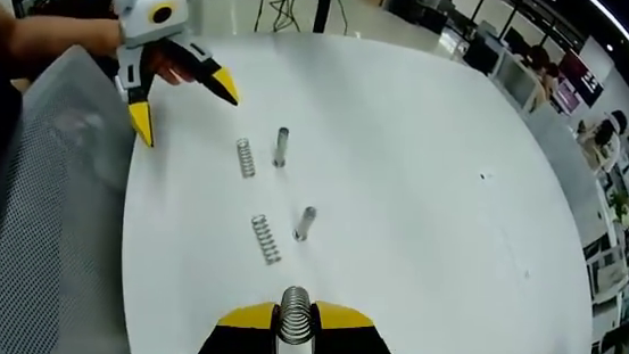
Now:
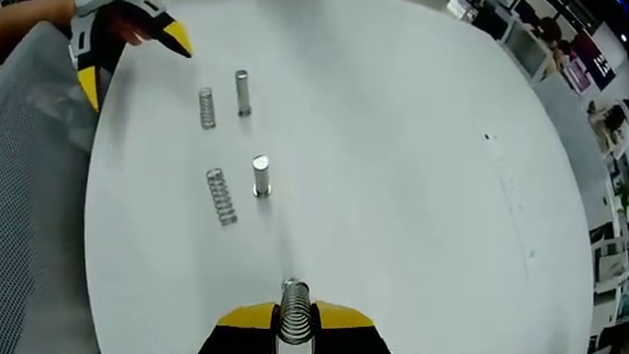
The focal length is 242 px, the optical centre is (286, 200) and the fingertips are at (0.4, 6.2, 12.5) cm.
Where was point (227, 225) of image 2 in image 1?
[272, 264]
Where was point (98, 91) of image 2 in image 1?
[150, 128]
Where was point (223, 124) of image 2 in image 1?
[261, 174]
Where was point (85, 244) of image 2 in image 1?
[122, 276]
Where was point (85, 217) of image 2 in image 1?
[124, 252]
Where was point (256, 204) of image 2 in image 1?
[296, 246]
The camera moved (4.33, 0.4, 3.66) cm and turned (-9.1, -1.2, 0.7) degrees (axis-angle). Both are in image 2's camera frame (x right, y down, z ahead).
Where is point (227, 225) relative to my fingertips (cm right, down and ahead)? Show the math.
Same point in image 1: (272, 264)
Lens distortion: small
With the camera's turn undone = (272, 264) rotated by (9.1, 1.2, -0.7) degrees = (278, 224)
Disparity in x = 278 − 227 = 51 px
Pixels from centre = 278 − 286 = -8 px
Depth = (focal length × move right − pixels from centre × move ahead) ÷ disparity = (242 × 4.33 − (-8) × 3.66) ÷ 51 = (1047.86 − (-29.28)) ÷ 51 = 1077.14 ÷ 51 = 21.1 cm
Right of the camera ≈ -5.4 cm
Down from the camera ≈ 2.3 cm
Offset = (right, down, depth) − fingertips = (-5.4, 2.3, 21.1) − (0.4, 6.2, 12.5) = (-5.8, -3.9, 8.6) cm
Is that point where the fingertips would close? no
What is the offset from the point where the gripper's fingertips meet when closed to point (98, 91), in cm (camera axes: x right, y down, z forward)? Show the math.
Same point in image 1: (150, 128)
Lens distortion: too large to triangulate
Depth by eye ≈ 16.1 cm
Right of the camera ≈ -18.0 cm
Down from the camera ≈ -10.4 cm
Offset = (right, down, depth) − fingertips = (-18.0, -10.4, 16.1) − (0.4, 6.2, 12.5) = (-18.4, -16.6, 3.6) cm
Is that point where the fingertips would close? no
